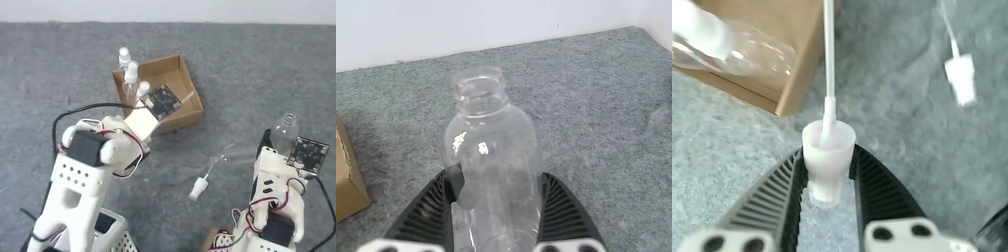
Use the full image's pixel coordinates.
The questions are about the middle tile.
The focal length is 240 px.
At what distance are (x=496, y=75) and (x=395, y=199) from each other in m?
0.252

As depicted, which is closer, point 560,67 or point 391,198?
point 391,198

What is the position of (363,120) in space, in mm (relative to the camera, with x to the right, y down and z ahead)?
(-213, -8, 349)

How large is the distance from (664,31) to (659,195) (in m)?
0.413

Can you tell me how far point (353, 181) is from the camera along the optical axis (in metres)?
0.224

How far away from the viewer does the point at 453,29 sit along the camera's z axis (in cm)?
45.6

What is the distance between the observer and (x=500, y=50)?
496mm

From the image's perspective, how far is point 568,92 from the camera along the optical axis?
396mm

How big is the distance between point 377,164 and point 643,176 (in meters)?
0.324

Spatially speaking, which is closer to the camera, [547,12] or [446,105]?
[446,105]

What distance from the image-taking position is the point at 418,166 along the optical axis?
0.292 meters

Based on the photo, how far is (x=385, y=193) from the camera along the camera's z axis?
26.7 centimetres

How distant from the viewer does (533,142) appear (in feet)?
1.047

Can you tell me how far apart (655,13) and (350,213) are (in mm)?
660

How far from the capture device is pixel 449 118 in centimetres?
35.1

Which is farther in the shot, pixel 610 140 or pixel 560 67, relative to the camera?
pixel 560 67

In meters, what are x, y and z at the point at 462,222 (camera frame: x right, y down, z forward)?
(-0.048, 0.098, 0.242)
